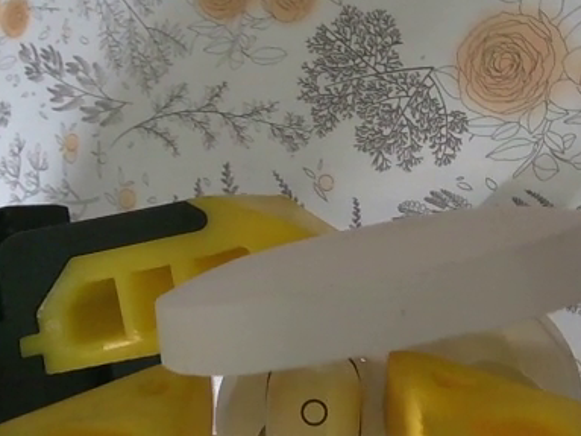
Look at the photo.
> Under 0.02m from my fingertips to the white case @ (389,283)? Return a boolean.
false
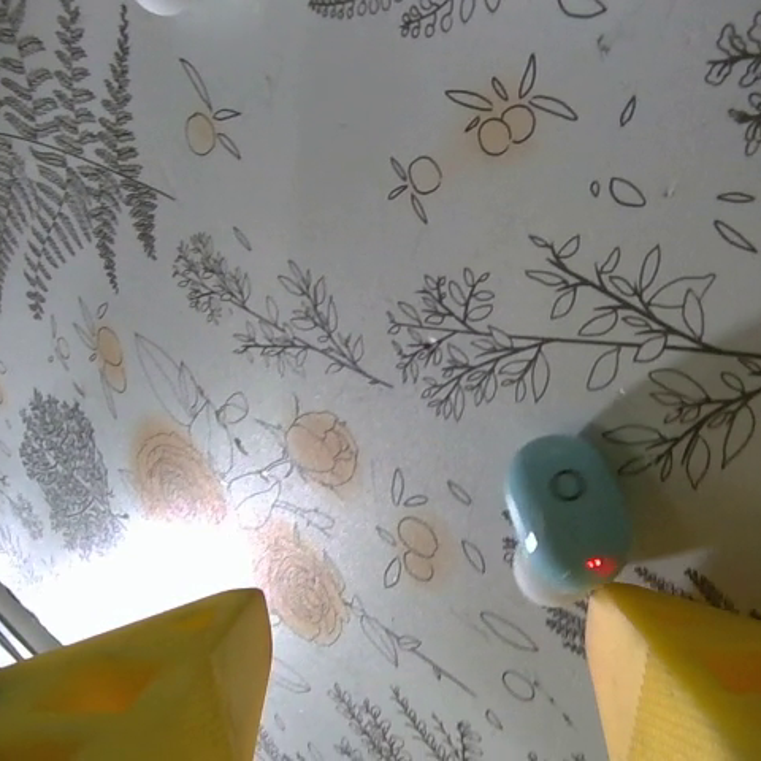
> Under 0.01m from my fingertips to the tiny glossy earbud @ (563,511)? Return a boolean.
false
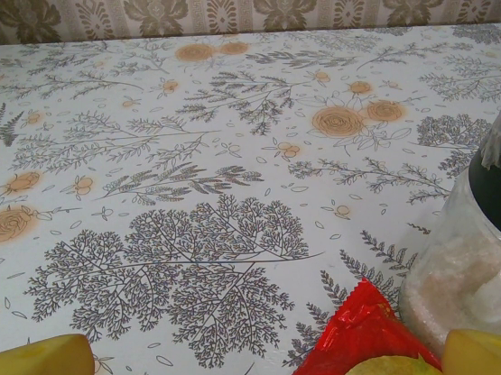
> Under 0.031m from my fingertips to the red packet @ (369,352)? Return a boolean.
false
